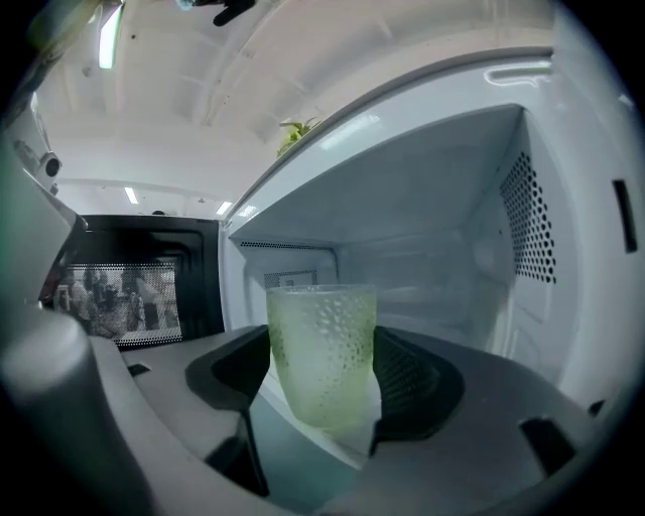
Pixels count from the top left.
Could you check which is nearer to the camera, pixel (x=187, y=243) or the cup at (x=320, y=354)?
the cup at (x=320, y=354)
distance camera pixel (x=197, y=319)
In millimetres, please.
about 165 millimetres
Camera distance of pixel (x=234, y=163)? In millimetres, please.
about 2184 millimetres
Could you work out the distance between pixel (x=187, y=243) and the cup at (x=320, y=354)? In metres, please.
about 0.217 metres
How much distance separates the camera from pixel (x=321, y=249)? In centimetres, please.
about 36.3 centimetres
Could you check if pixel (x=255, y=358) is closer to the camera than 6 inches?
yes
